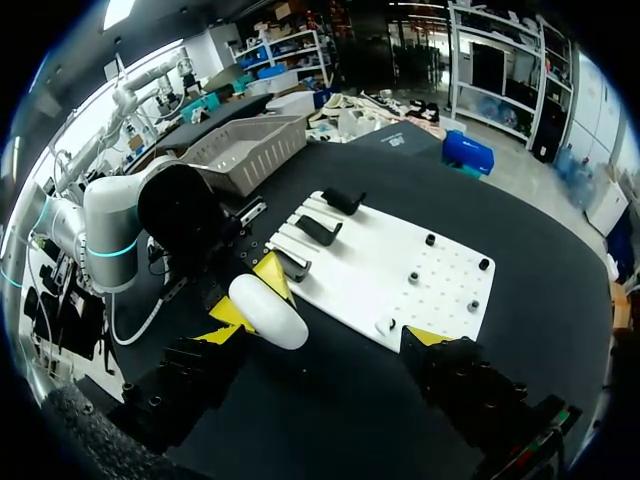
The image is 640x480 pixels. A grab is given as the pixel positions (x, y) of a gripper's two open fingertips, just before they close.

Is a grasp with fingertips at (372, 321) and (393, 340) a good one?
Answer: Yes

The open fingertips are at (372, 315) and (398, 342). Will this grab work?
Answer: Yes

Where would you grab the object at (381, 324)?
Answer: [[371, 317], [399, 338]]

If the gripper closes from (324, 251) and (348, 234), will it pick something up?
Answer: Yes

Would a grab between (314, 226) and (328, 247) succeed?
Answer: No

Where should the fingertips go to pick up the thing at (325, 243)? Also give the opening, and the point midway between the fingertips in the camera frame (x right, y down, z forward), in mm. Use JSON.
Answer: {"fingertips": [[311, 248], [329, 225]], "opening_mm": 42, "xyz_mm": [-5, -20, 279]}

